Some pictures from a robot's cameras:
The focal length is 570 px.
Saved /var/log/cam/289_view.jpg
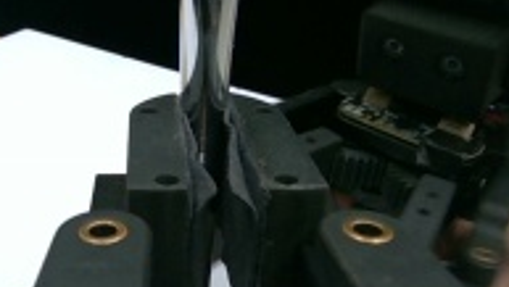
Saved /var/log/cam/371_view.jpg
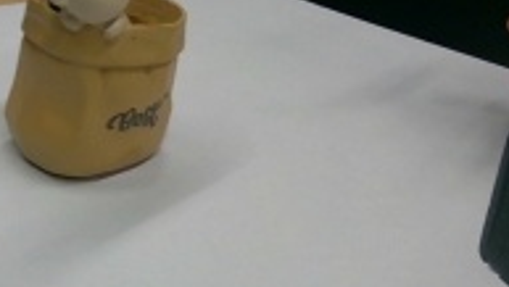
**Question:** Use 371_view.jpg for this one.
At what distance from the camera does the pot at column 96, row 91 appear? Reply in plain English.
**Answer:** 9.8 inches, roughly.

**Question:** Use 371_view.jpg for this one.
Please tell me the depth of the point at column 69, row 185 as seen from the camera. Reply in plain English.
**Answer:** Depth: 10.4 inches.

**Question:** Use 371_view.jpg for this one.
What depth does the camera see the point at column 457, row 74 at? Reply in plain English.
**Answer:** It's 22.3 inches away.

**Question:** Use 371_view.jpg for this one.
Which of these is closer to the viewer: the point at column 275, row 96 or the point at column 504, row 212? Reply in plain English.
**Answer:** Looks like the point at column 504, row 212.

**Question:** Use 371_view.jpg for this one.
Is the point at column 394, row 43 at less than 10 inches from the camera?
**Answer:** nope

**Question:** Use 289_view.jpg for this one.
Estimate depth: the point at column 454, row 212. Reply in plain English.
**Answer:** The camera is 7.7 inches from the point at column 454, row 212.

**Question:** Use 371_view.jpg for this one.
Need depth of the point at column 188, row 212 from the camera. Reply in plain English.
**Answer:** The point at column 188, row 212 sits about 10.7 inches away.

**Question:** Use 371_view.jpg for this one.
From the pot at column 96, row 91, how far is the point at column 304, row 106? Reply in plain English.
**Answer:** Best guess: 7.9 inches.

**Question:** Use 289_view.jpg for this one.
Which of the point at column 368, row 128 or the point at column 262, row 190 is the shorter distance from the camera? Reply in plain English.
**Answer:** The point at column 262, row 190 is in front.

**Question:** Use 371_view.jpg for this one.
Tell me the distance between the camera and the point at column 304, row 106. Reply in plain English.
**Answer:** Maybe 16.6 inches.

